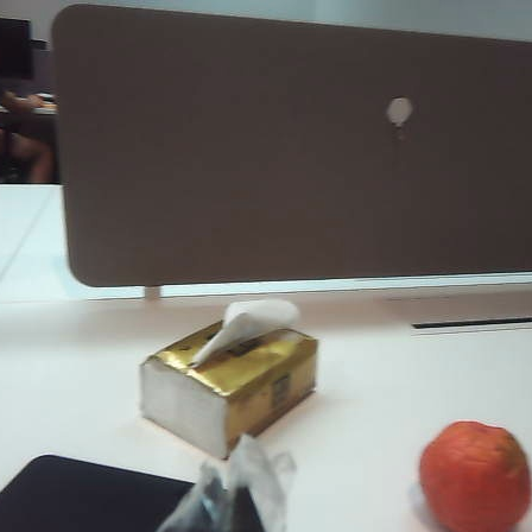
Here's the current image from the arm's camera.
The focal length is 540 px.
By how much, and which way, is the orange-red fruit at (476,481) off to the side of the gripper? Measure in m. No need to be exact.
right by 0.13 meters
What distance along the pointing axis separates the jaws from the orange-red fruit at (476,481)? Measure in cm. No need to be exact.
18 centimeters
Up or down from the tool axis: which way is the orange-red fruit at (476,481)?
down
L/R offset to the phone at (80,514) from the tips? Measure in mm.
left by 124 millimeters
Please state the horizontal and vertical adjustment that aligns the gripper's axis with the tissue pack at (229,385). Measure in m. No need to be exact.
left by 0.03 meters and down by 0.19 meters
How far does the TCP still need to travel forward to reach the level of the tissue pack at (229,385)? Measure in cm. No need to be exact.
27 centimeters
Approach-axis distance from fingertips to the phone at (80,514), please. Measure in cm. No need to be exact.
17 centimeters
